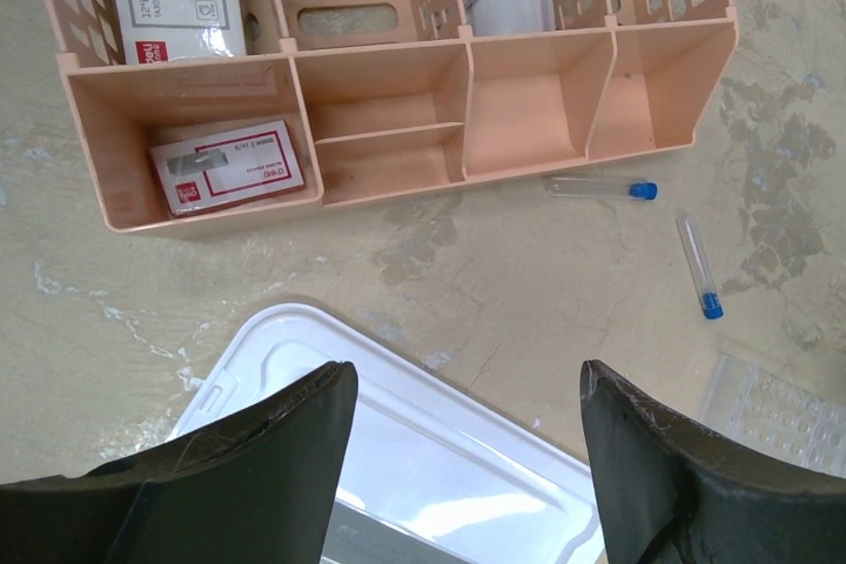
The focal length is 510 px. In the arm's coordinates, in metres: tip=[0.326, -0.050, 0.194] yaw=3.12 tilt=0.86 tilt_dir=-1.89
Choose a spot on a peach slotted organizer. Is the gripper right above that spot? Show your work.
Peach slotted organizer: at (388, 106)
Spot straight below the gripper: (387, 321)
Gap right in the picture ≈ -0.002 m
Gap up in the picture ≈ 0.131 m
Picture right, in the arm's axes = (cos(yaw), sin(yaw)) = (cos(3.12), sin(3.12)) = (-1.000, 0.022)
Picture up, in the arm's axes = (-sin(yaw), cos(yaw)) = (-0.022, -1.000)
Move = gap right × picture right + gap up × picture up = -0.002 × (-1.000, 0.022) + 0.131 × (-0.022, -1.000) = (-0.001, -0.131) m
Goal = tip + move = (0.326, -0.050) + (-0.001, -0.131) = (0.325, -0.181) m
Distance to move = √((-0.001)² + (-0.131)²) = 0.131 m
Lined up (within 0.02 m)? 0.131 ≥ 0.02, so no
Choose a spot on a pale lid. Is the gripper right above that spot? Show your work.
Pale lid: at (457, 471)
Spot straight below the gripper: (387, 321)
Gap right in the picture ≈ 0.043 m
Gap up in the picture ≈ -0.098 m
Picture right, in the arm's axes = (cos(yaw), sin(yaw)) = (cos(3.12), sin(3.12)) = (-1.000, 0.022)
Picture up, in the arm's axes = (-sin(yaw), cos(yaw)) = (-0.022, -1.000)
Move = gap right × picture right + gap up × picture up = 0.043 × (-1.000, 0.022) + (-0.098) × (-0.022, -1.000) = (-0.041, 0.099) m
Goal = tip + move = (0.326, -0.050) + (-0.041, 0.099) = (0.285, 0.049) m
Distance to move = √((-0.041)² + 0.099²) = 0.107 m
Lined up (within 0.02 m)? 0.107 ≥ 0.02, so no
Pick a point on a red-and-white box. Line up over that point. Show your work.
Red-and-white box: at (226, 165)
Spot straight below the gripper: (387, 321)
Gap right in the picture ≈ -0.089 m
Gap up in the picture ≈ 0.089 m
Picture right, in the arm's axes = (cos(yaw), sin(yaw)) = (cos(3.12), sin(3.12)) = (-1.000, 0.022)
Picture up, in the arm's axes = (-sin(yaw), cos(yaw)) = (-0.022, -1.000)
Move = gap right × picture right + gap up × picture up = -0.089 × (-1.000, 0.022) + 0.089 × (-0.022, -1.000) = (0.087, -0.091) m
Goal = tip + move = (0.326, -0.050) + (0.087, -0.091) = (0.413, -0.141) m
Distance to move = √(0.087² + (-0.091)²) = 0.126 m
Lined up before the move (within 0.02 m)? 0.126 ≥ 0.02, so no
